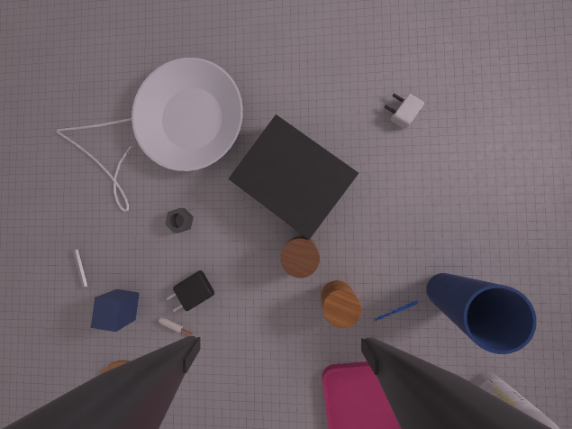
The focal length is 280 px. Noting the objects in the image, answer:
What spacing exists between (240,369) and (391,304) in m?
0.230

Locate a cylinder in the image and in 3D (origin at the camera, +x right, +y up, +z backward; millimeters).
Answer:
(300, 257), at (18, -53, -349)

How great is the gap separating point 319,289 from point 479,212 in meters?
0.241

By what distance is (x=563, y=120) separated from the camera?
37.3cm

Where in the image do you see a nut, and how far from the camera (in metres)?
[172,220], 0.400 metres

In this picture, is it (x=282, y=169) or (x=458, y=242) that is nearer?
(x=282, y=169)

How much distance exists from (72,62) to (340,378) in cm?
62.2

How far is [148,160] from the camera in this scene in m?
0.413

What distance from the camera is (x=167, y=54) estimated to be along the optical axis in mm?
412

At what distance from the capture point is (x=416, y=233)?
385 mm

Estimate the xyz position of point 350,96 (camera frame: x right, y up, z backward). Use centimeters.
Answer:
(9.2, 16.9, -39.3)

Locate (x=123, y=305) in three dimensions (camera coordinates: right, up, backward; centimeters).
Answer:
(-22.2, -12.5, -37.8)

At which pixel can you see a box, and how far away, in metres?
(293,177), 0.351 metres

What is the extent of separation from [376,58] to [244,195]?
272 mm

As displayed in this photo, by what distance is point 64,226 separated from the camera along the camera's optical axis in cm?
42.1

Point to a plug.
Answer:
(192, 291)

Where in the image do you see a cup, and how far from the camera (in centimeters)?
[487,314], 32.6 centimeters

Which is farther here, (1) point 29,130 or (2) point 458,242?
(1) point 29,130

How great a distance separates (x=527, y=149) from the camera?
37.6cm

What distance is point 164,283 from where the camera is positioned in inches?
16.11

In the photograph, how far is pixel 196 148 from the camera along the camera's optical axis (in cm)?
40.4
